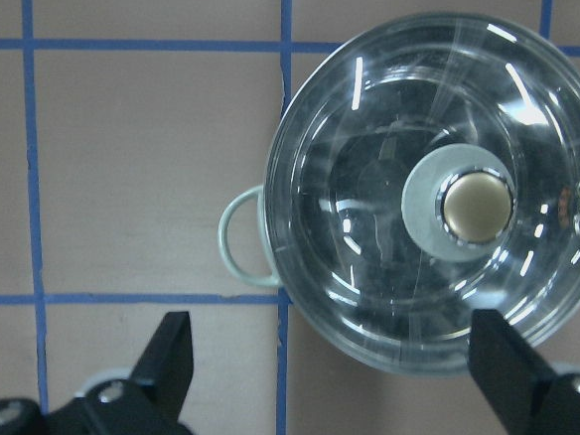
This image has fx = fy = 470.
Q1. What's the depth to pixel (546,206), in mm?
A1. About 339 mm.

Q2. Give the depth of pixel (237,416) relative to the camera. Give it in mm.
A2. 473 mm, roughly.

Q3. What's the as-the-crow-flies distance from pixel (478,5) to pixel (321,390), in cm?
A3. Approximately 39.9 cm.

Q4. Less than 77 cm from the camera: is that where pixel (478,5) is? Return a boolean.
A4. True

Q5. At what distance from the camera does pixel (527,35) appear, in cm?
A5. That's 28.8 cm.

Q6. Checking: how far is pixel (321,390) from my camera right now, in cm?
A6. The camera is 47.0 cm from pixel (321,390).

